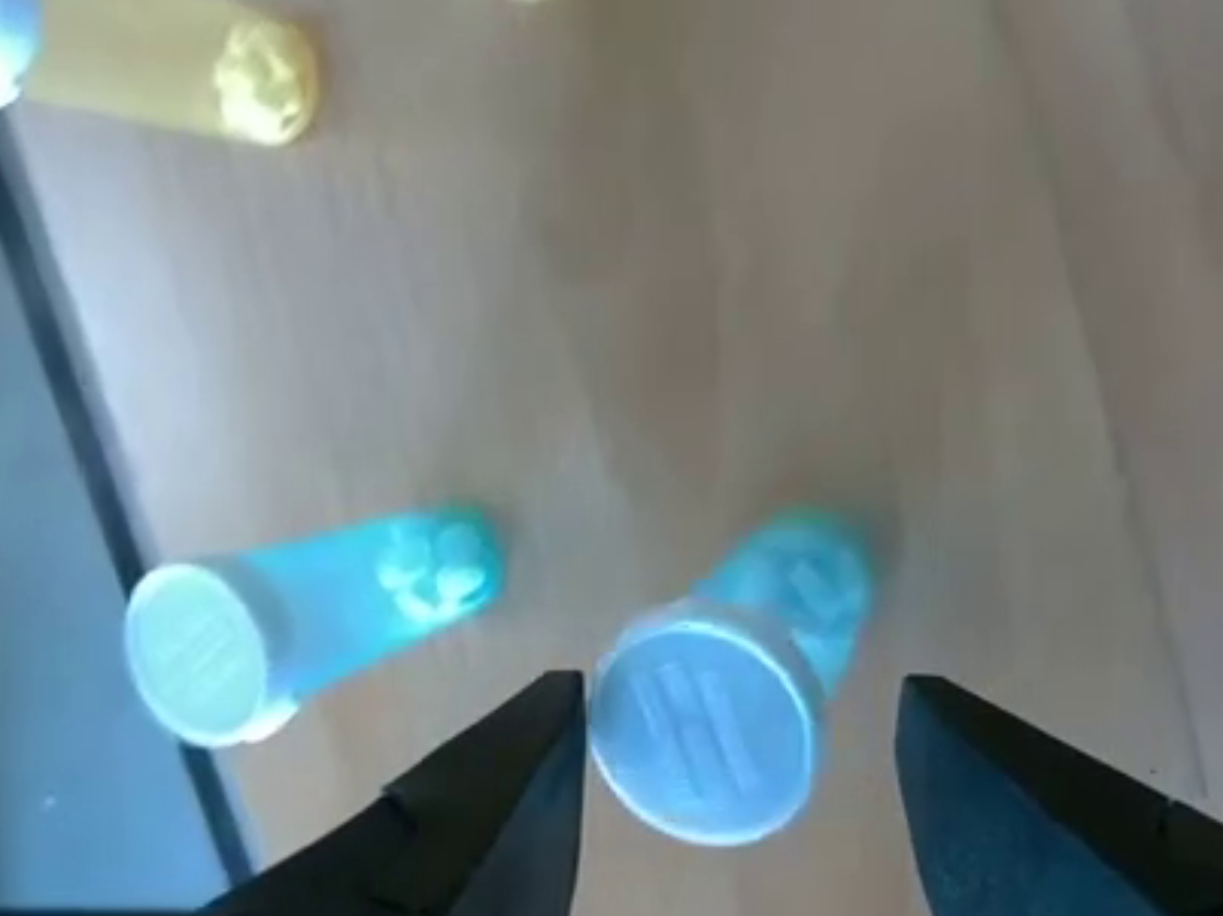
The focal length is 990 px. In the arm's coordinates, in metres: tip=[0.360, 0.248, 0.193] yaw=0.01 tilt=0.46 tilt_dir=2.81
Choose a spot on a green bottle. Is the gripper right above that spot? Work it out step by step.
Green bottle: at (714, 717)
Where the gripper would land: (761, 722)
Offset right in the image ≈ 0.000 m
Offset up in the image ≈ 0.004 m
Image right, in the arm's axes = (cos(yaw), sin(yaw)) = (cos(0.01), sin(0.01)) = (1.000, 0.010)
Image up, in the arm's axes = (-sin(yaw), cos(yaw)) = (-0.010, 1.000)
Move = offset right × image right + offset up × image up = 0.000 × (1.000, 0.010) + 0.004 × (-0.010, 1.000) = (0.000, 0.004) m
Target = tip + move = (0.360, 0.248) + (0.000, 0.004) = (0.360, 0.252) m
Length of the move = √(0.000² + 0.004²) = 0.004 m
Lined up (within 0.02 m)? 0.004 < 0.02, so yes
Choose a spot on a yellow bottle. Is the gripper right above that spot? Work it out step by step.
Yellow bottle: at (119, 59)
Where the gripper would land: (761, 722)
Offset right in the image ≈ -0.107 m
Offset up in the image ≈ 0.084 m
Image right, in the arm's axes = (cos(yaw), sin(yaw)) = (cos(0.01), sin(0.01)) = (1.000, 0.010)
Image up, in the arm's axes = (-sin(yaw), cos(yaw)) = (-0.010, 1.000)
Move = offset right × image right + offset up × image up = -0.107 × (1.000, 0.010) + 0.084 × (-0.010, 1.000) = (-0.108, 0.083) m
Target = tip + move = (0.360, 0.248) + (-0.108, 0.083) = (0.252, 0.331) m
Length of the move = √((-0.108)² + 0.083²) = 0.136 m
Lined up (within 0.02 m)? 0.136 ≥ 0.02, so no
